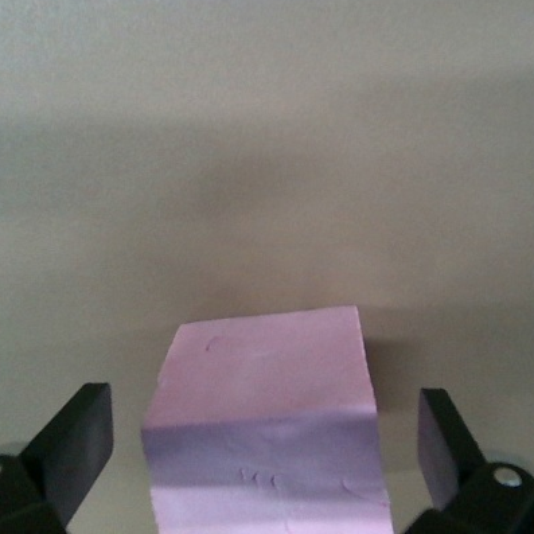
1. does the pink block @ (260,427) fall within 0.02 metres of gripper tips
No.
